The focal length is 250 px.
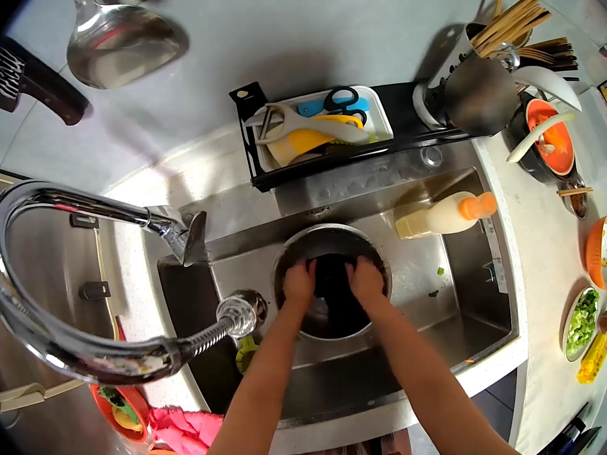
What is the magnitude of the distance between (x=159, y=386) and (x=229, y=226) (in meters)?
0.387

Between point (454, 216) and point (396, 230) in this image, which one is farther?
point (396, 230)

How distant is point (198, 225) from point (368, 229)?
1.374ft

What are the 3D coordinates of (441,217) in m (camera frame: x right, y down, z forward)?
(0.233, -0.019, 0.367)

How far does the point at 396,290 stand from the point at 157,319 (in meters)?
0.561

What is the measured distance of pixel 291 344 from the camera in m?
0.415

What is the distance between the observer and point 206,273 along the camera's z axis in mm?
591

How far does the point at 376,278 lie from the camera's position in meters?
0.478

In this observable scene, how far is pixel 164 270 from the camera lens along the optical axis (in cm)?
42.4

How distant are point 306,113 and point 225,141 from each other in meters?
0.142

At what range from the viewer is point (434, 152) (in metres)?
0.381

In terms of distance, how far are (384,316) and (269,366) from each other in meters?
0.215

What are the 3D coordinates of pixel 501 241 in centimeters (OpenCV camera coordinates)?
(37.5, 2.5, 35.2)

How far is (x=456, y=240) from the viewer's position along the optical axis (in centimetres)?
53.3

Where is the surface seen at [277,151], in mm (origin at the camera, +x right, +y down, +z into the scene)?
(-35, -99, 308)

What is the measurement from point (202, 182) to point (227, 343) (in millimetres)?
404

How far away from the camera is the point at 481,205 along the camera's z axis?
269mm

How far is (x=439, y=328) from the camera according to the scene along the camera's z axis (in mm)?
570

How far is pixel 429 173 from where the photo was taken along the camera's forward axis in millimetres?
376
